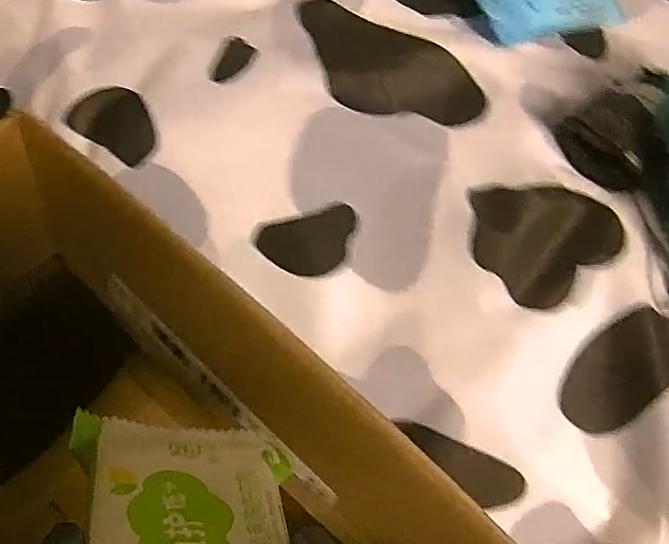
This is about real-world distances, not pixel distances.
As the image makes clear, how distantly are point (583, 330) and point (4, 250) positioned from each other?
0.249 metres

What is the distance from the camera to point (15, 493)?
0.264 metres

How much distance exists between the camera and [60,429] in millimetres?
273

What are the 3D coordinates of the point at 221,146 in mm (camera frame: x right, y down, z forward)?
(-46, -54, 294)

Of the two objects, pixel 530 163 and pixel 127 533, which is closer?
pixel 127 533

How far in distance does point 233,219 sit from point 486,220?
0.339 feet

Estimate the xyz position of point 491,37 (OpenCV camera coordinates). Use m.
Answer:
(0.088, -0.127, 0.364)

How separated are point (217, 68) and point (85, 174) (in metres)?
0.086

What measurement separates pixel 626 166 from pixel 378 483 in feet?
0.597

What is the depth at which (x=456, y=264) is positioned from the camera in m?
0.275

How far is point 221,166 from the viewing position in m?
0.292

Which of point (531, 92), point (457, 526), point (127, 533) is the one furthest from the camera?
point (531, 92)

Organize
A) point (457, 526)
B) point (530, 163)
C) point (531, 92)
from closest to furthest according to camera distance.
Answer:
point (457, 526)
point (530, 163)
point (531, 92)

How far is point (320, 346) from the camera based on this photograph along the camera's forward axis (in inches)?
10.66

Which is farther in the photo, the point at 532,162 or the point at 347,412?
the point at 532,162

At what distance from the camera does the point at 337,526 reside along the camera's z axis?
253 mm

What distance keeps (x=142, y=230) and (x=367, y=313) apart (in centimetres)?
9.1

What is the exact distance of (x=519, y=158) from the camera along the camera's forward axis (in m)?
0.310

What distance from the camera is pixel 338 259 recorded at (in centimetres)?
28.0

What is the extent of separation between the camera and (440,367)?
0.264m

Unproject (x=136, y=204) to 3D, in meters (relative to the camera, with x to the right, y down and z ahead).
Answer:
(-0.068, -0.024, 0.240)

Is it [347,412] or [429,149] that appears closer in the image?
[347,412]

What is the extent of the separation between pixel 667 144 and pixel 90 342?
0.270m
